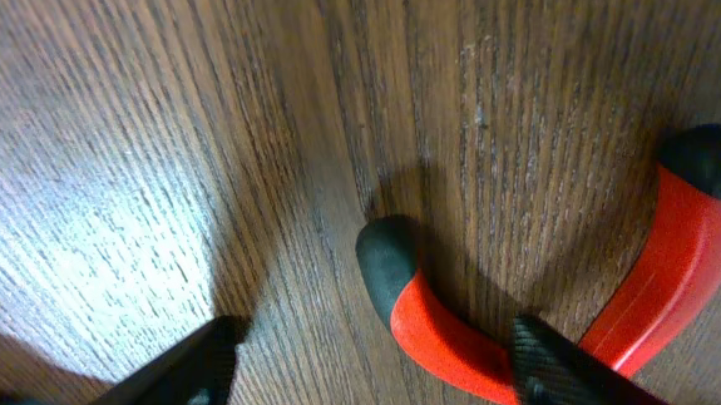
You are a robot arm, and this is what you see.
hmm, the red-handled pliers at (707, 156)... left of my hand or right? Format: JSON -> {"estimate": "right"}
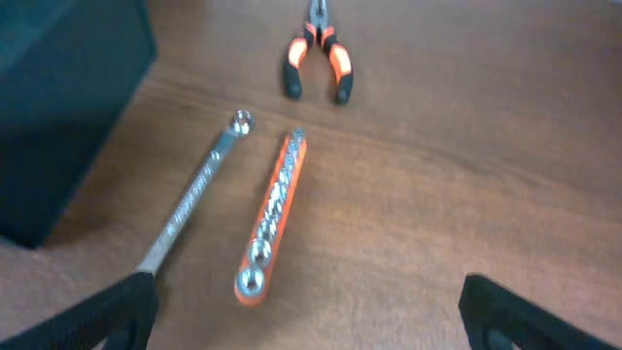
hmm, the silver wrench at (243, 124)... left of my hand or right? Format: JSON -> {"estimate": "left"}
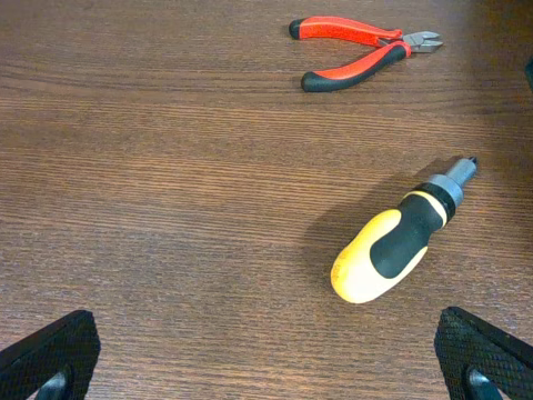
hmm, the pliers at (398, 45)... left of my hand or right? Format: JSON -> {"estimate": "right"}
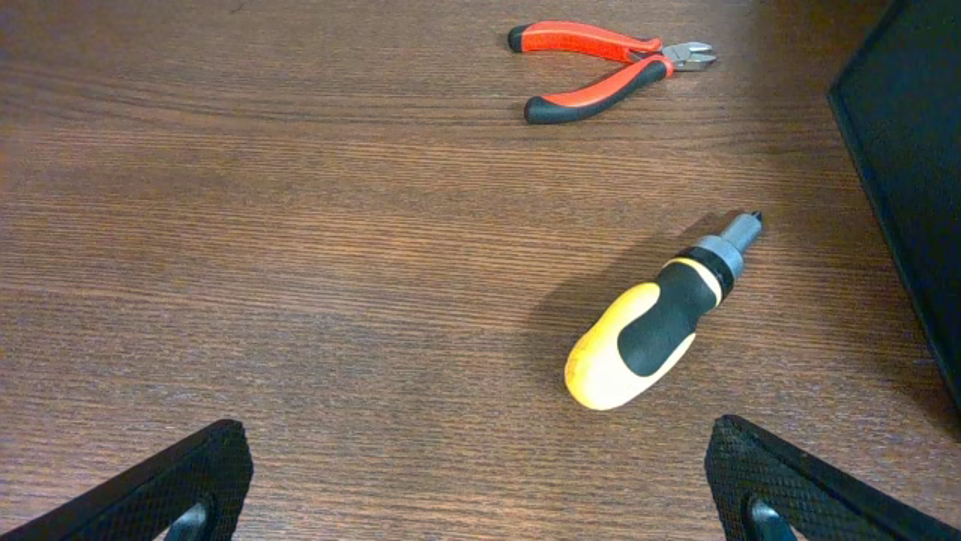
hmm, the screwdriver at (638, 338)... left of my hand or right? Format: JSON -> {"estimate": "right"}
